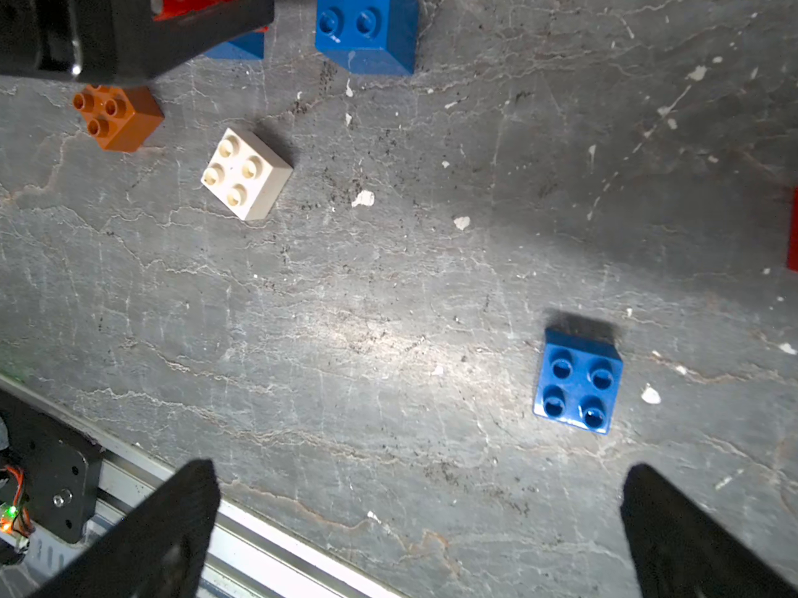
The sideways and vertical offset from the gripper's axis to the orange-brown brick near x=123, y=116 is 0.164 m to the left and 0.046 m up.
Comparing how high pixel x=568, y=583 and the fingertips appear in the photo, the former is lower.
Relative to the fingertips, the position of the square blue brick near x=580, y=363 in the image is higher.
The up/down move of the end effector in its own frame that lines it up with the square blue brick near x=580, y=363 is 0.032 m down.
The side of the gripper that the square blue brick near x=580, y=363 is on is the right.
